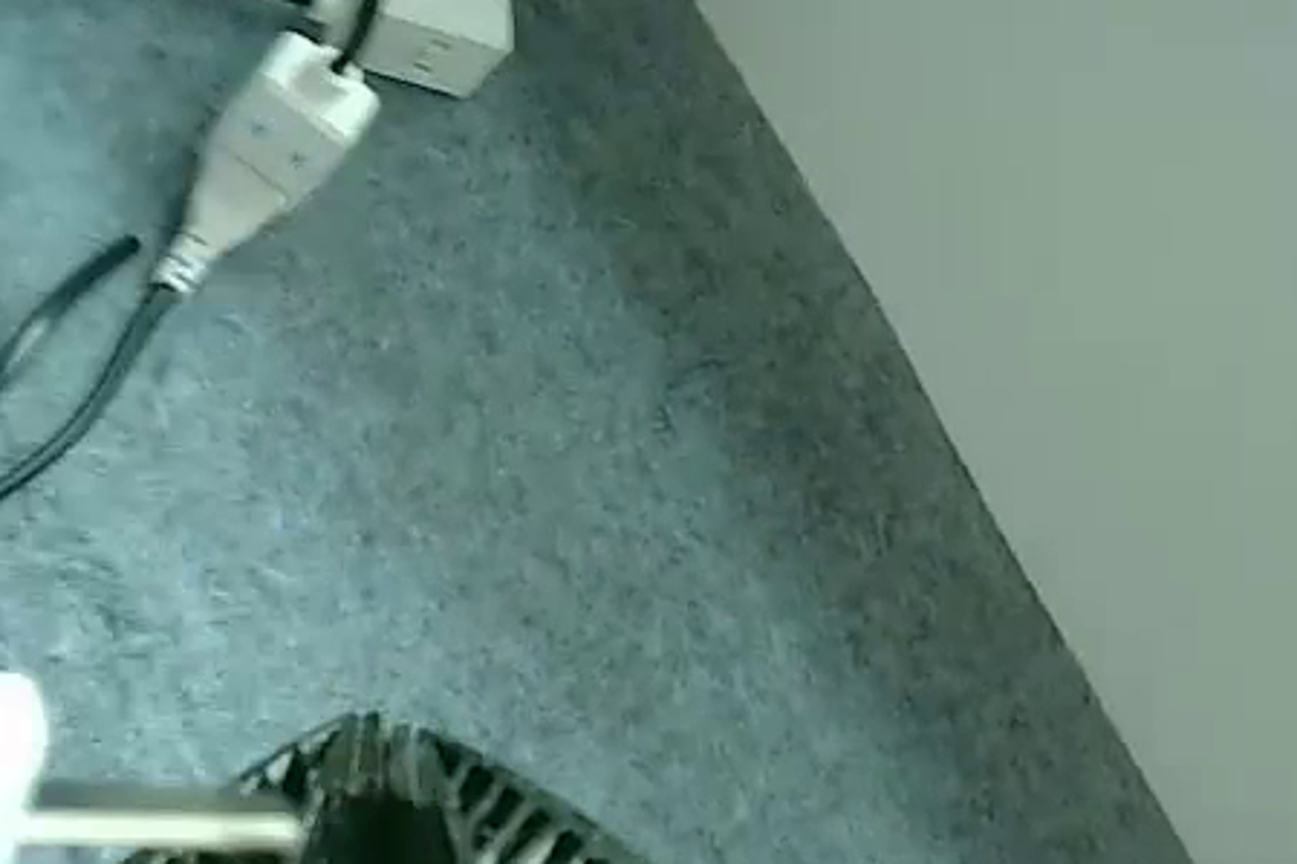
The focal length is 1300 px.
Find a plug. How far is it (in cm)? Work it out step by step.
Position in the image: (296, 119)
Endpoints: (170, 286), (333, 69)
Apparent size = sqrt((333 - 170)^2 + (286 - 69)^2) = 271 px
Real size ≈ 7.0 cm
Depth = focal length * real size / apparent size = 1300 * 7.0 / 271 = 33.6 cm
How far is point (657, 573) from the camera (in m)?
0.404
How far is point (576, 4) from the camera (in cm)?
46.3
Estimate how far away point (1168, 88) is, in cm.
37.7
